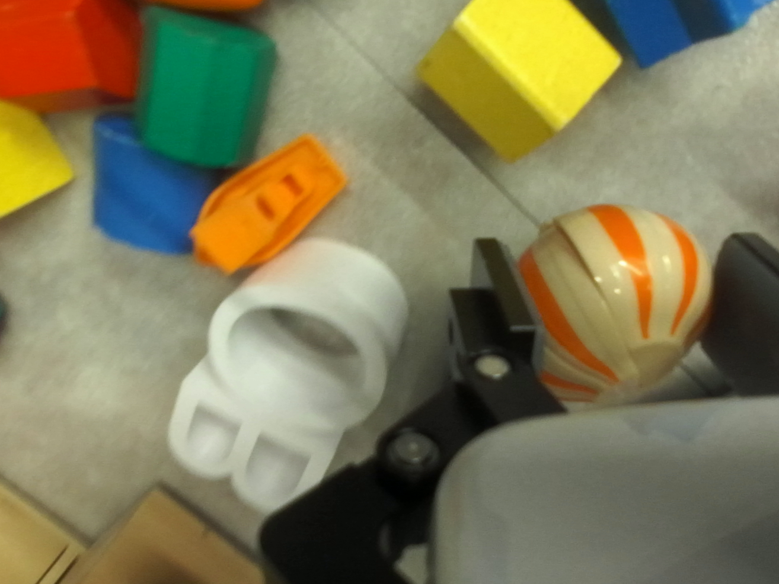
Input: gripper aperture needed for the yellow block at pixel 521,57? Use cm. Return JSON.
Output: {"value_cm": 3.8}
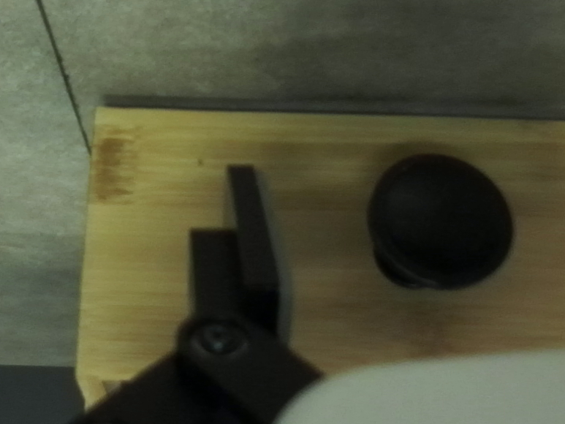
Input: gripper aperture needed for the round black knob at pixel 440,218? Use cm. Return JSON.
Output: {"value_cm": 3.1}
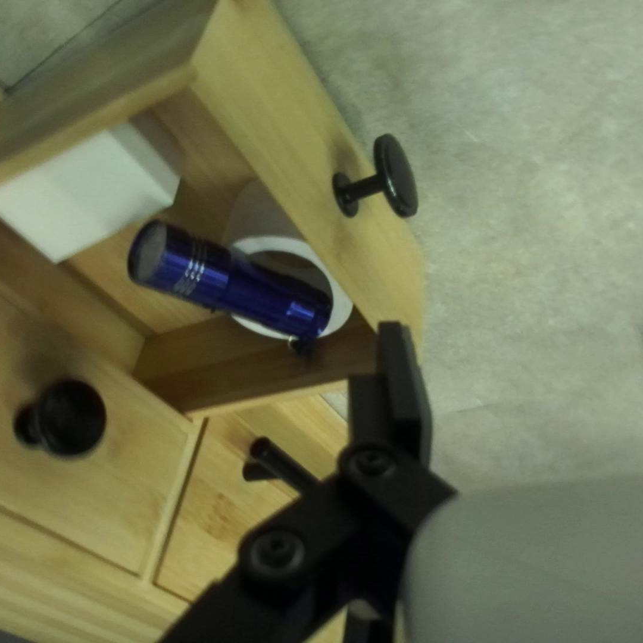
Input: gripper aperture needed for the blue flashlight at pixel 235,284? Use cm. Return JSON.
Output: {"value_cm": 2.3}
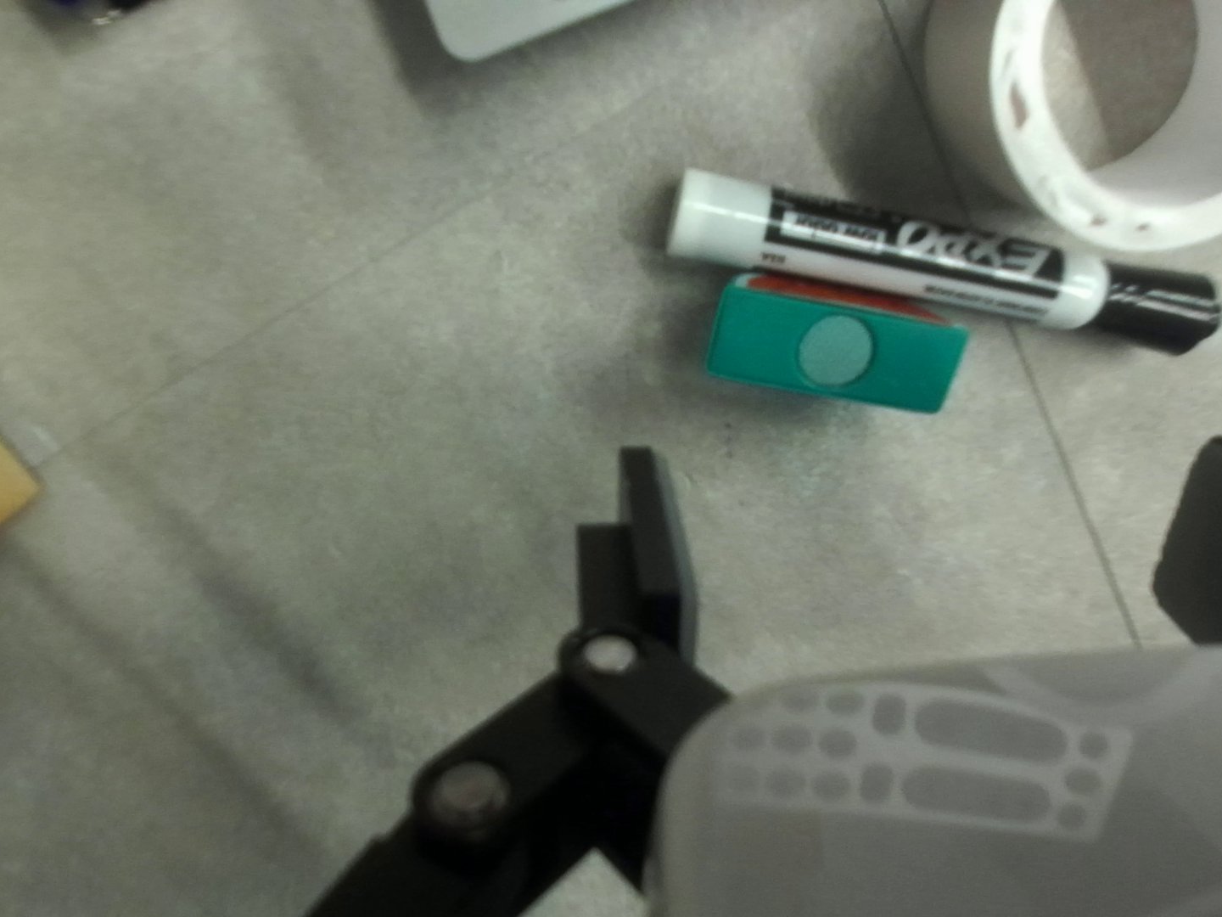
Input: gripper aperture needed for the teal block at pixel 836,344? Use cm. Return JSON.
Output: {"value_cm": 2.3}
